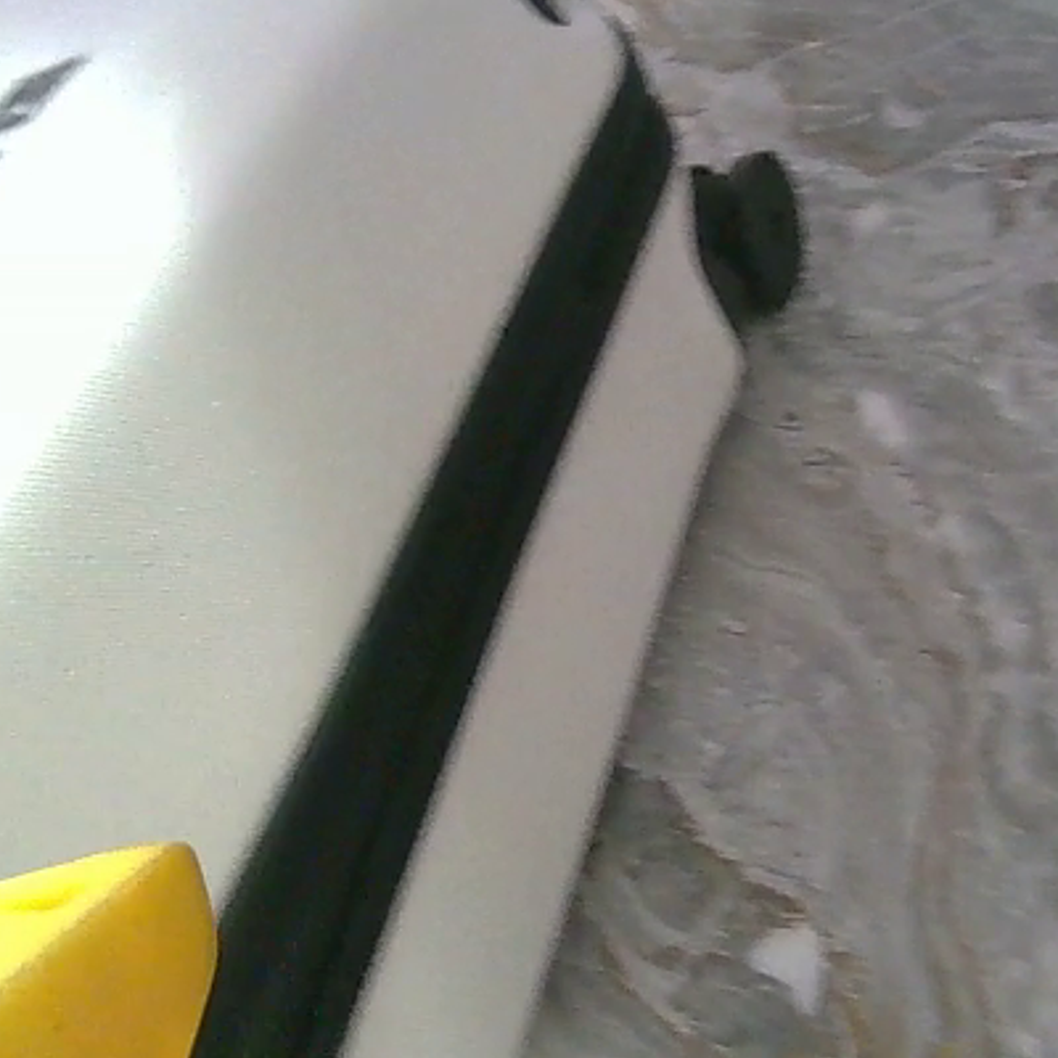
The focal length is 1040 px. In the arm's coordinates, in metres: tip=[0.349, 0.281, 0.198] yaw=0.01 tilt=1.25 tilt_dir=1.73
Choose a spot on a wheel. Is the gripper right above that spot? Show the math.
Wheel: pixel (747, 228)
Going straight down, the gripper lands: below the picture
Error right in the picture ≈ -0.010 m
Error up in the picture ≈ 0.295 m
Picture right, in the arm's axes = (cos(yaw), sin(yaw)) = (cos(0.01), sin(0.01)) = (1.000, 0.010)
Picture up, in the arm's axes = (-sin(yaw), cos(yaw)) = (-0.010, 1.000)
Move = error right × picture right + error up × picture up = -0.010 × (1.000, 0.010) + 0.295 × (-0.010, 1.000) = (-0.013, 0.295) m
New position = tip + move = (0.349, 0.281) + (-0.013, 0.295) = (0.336, 0.576) m
Distance to move = √((-0.013)² + 0.295²) = 0.295 m
Lined up (within 0.02 m)? 0.295 ≥ 0.02, so no
